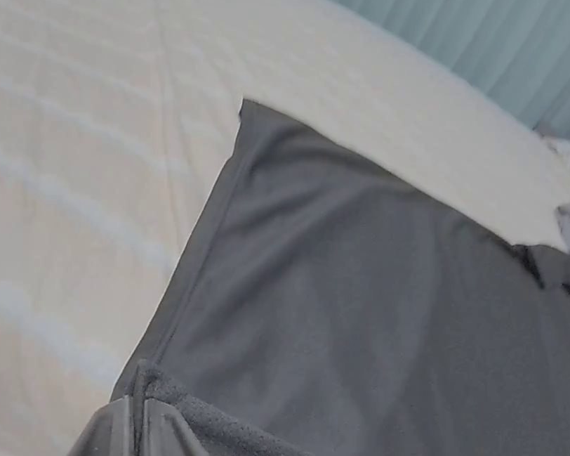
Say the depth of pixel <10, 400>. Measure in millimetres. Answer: 158 millimetres.
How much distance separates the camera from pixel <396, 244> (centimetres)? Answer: 34.0 centimetres.
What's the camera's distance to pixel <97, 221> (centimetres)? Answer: 20.2 centimetres.
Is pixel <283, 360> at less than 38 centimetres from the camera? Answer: Yes.
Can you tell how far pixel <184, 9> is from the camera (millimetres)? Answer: 542 millimetres.
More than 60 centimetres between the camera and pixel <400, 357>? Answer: No.
